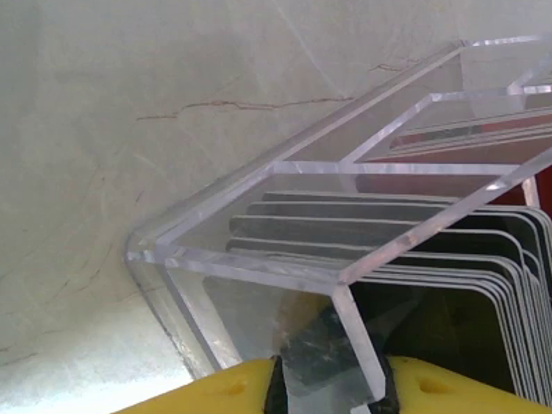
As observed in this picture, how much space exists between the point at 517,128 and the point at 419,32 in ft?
0.151

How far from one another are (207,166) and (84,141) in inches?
0.92

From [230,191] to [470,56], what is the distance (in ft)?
0.241

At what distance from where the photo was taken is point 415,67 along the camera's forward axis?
12.9 centimetres

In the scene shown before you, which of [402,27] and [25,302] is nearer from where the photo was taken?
[25,302]

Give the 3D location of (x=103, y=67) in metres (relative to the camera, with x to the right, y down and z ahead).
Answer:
(-0.029, -0.024, 0.095)

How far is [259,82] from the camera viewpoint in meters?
0.110

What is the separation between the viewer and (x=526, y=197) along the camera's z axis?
0.266 ft

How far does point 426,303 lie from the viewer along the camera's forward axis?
78mm

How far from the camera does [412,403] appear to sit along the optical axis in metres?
0.072

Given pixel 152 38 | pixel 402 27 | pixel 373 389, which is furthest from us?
pixel 402 27

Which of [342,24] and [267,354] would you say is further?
[342,24]

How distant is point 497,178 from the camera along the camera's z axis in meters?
0.079

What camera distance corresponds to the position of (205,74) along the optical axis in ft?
0.342

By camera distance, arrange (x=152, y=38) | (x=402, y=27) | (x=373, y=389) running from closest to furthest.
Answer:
(x=373, y=389) < (x=152, y=38) < (x=402, y=27)

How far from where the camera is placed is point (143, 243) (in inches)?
4.19

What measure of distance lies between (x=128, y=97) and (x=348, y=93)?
0.158 ft

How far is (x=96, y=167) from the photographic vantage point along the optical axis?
0.325ft

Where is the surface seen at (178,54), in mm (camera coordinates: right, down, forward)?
(-18, -28, 101)

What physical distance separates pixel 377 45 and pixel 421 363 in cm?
7.2

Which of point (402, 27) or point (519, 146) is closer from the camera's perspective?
point (519, 146)

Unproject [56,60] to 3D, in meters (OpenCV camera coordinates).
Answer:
(-0.036, -0.024, 0.092)
